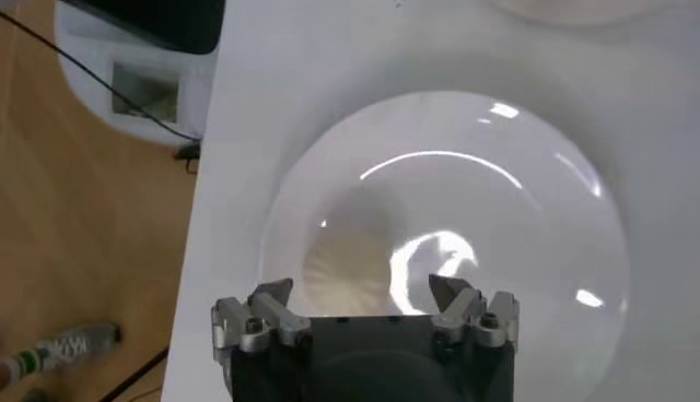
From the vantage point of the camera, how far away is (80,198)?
3.703 ft

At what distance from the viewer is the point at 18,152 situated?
3.724 feet

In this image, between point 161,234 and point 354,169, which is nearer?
point 354,169

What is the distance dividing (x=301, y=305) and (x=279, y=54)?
234 millimetres

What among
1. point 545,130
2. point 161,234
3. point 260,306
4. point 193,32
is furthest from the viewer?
point 161,234

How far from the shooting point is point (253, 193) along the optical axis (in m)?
0.340

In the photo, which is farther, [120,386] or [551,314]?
[120,386]

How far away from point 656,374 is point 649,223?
139 millimetres

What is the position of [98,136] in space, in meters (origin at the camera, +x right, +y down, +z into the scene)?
(-0.794, -0.224, 1.119)

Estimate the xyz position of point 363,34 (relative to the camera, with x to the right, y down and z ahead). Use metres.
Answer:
(0.011, -0.160, 0.333)

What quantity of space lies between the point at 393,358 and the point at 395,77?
0.265 m

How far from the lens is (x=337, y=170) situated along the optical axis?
322 millimetres

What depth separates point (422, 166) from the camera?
32.6 cm

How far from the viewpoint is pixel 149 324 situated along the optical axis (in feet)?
3.701

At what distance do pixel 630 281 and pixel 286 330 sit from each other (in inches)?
13.14

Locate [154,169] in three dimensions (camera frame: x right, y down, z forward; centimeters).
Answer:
(-61.4, -11.7, 111.3)

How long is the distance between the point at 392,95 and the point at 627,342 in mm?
314

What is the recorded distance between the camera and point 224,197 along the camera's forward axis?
0.341 metres

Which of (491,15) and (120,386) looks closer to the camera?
(491,15)

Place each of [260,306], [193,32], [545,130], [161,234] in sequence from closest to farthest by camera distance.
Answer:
[260,306]
[545,130]
[193,32]
[161,234]

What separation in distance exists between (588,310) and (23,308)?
1.533 metres

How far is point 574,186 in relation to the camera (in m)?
0.308

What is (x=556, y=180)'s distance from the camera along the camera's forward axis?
1.021ft
